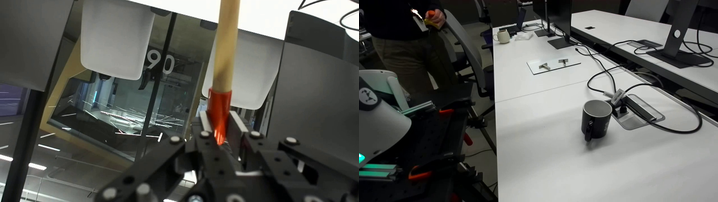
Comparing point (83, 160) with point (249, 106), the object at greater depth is point (83, 160).
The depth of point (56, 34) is 0.5m.
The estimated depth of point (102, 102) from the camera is 5.0m.
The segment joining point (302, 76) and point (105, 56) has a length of 1.3m.
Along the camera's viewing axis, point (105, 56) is 1.4m out.
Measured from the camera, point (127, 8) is 1.3m away.
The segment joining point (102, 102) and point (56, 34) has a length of 4.7m.
